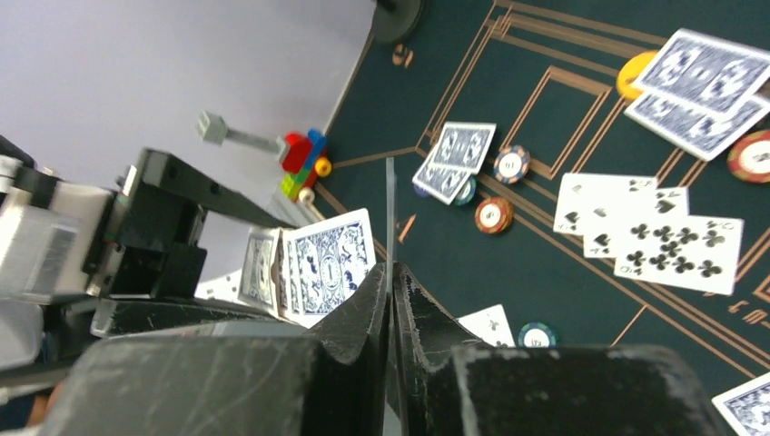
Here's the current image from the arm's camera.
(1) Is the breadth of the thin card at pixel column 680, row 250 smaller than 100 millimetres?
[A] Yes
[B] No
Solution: [A]
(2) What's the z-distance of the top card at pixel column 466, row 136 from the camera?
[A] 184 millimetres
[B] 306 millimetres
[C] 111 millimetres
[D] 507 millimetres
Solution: [D]
